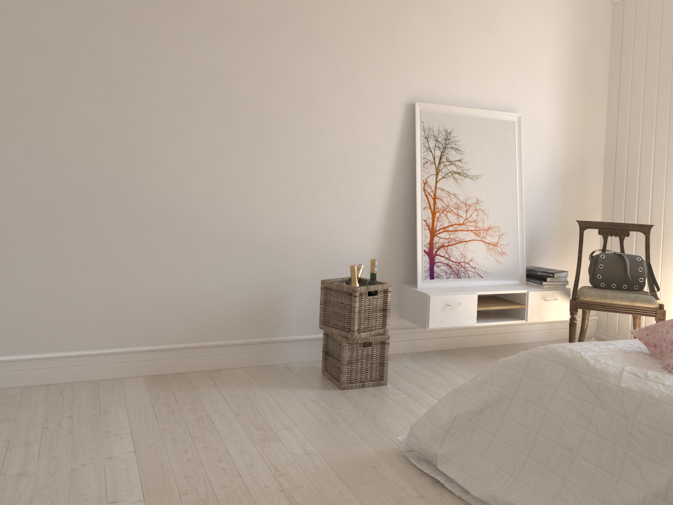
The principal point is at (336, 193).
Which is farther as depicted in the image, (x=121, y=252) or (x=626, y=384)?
(x=121, y=252)

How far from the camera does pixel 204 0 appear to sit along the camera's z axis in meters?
3.15

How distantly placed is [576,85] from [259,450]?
3.37 metres

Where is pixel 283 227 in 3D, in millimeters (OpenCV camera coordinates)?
(-308, 196, 3375)

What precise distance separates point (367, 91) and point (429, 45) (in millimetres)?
550

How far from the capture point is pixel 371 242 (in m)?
3.61

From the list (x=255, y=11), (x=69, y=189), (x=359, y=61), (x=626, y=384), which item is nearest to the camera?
(x=626, y=384)

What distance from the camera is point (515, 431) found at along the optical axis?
79.4 inches

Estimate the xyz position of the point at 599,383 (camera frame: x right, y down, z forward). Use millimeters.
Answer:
(831, 598, 1836)

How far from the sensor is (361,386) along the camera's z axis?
3.04 meters

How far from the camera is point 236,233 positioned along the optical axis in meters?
3.26

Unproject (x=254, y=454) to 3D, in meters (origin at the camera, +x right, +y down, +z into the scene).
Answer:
(-0.32, 1.01, 2.25)

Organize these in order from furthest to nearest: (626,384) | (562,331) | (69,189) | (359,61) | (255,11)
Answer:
(562,331)
(359,61)
(255,11)
(69,189)
(626,384)

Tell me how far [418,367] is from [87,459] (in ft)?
6.26

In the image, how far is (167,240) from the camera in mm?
3114

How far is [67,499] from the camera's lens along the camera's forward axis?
6.19 ft

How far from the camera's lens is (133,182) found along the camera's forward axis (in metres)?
3.03

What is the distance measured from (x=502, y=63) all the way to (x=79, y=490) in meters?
3.41

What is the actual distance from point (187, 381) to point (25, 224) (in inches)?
44.4

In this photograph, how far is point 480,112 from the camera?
12.7 feet

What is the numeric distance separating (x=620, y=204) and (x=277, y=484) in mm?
3308

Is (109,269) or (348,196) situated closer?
(109,269)
